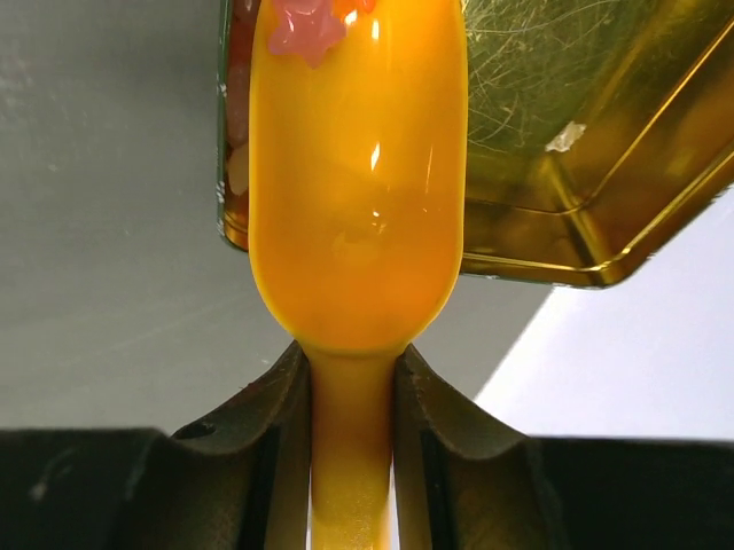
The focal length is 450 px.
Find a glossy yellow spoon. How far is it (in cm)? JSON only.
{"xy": [358, 119], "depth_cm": 10.2}
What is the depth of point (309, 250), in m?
0.11
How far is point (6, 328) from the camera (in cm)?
19.4
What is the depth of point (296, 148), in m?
0.10
